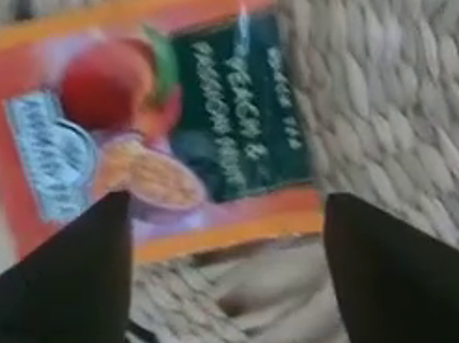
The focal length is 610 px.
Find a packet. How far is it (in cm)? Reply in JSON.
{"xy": [129, 94], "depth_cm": 14.0}
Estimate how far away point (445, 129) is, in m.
0.144
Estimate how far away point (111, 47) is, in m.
0.139
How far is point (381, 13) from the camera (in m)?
0.140
